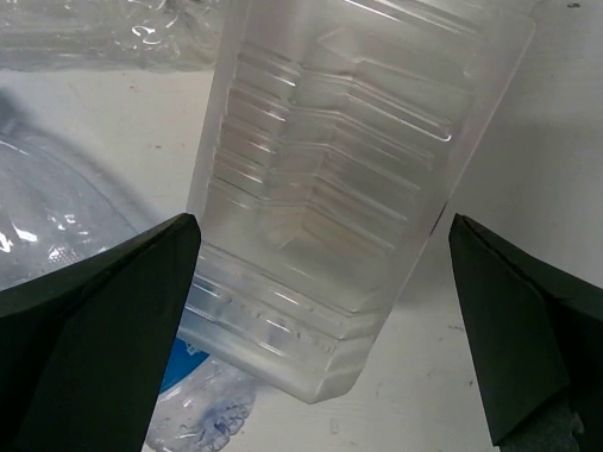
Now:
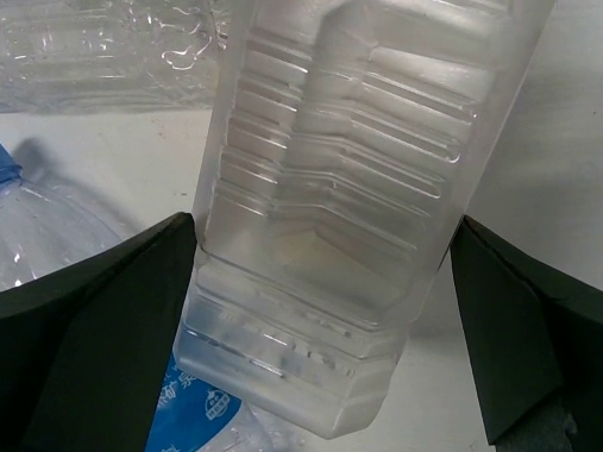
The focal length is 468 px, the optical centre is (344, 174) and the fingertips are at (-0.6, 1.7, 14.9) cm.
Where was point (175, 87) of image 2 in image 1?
[144, 55]
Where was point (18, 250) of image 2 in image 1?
out of view
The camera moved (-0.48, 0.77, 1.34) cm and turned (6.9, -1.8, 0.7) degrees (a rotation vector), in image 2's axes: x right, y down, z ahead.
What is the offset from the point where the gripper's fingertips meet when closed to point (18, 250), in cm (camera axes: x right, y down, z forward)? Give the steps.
Same point in image 1: out of view, so can't triangulate
Depth by eye ≈ 21.1 cm
Right of the camera ≈ -14.9 cm
Down from the camera ≈ 3.5 cm
Offset = (right, down, depth) - fingertips = (-14.9, 3.5, 21.1) - (-0.6, 1.7, 14.9) = (-14.3, 1.8, 6.2) cm
If I closed now, would that point be between the fingertips? no
